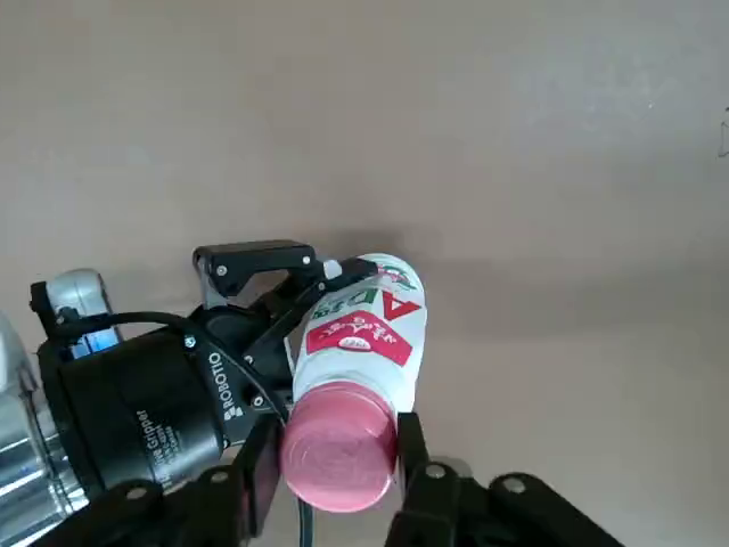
Q: What's the left-right and up-down distance between where the gripper is pointing and the bottle located at (360,356), in centimeters? Round it.
A: To point right at the bottle located at (360,356), I need to shift 1 centimetre right and 2 centimetres up.
Q: The gripper should point straight at the red-and-pink label located at (360,331). How far must it move in each in-plane direction, in centimeters? Round it.
A: The sideways and vertical offset from the gripper's axis to the red-and-pink label located at (360,331) is 1 centimetre right and 3 centimetres up.
Q: how far do I still have to push forward to be even with the red-and-pink label located at (360,331)
Give it in centimeters. Round it.
A: The remaining forward travel before the fingers are even with the red-and-pink label located at (360,331) is 4 centimetres.
Q: How much more forward travel do the fingers need to be level with the bottle located at (360,356), in centimeters? Round it.
A: The remaining forward travel before the fingers are even with the bottle located at (360,356) is 2 centimetres.
